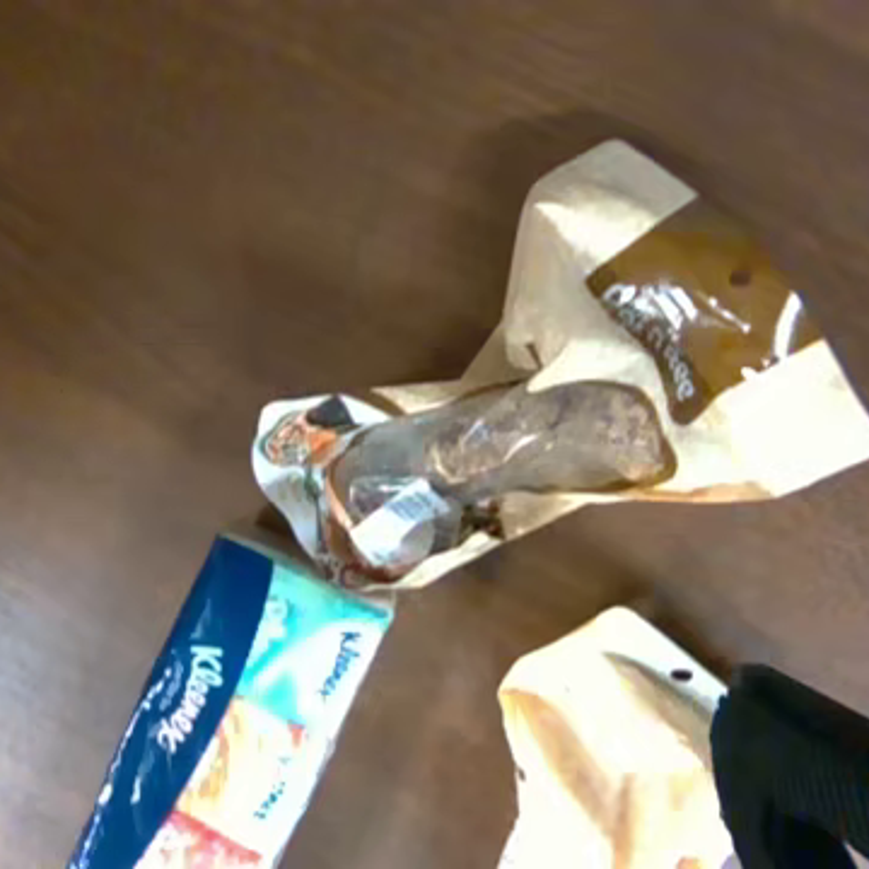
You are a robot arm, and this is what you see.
What is the forward (approach-axis) distance from the jaw tips to the beige snack bag seen at x=652, y=387? Measure in centimetres. Use a full sentence.
Along the gripper's pointing direction, the beige snack bag seen at x=652, y=387 lies ahead of the fingertips by 19.2 cm.

From the jaws, how far left or right is the beige snack bag seen at x=652, y=387? Measure in centimetres. Use a full sentence.
The left-right offset of the beige snack bag seen at x=652, y=387 with respect to the end effector is 11.1 cm to the right.

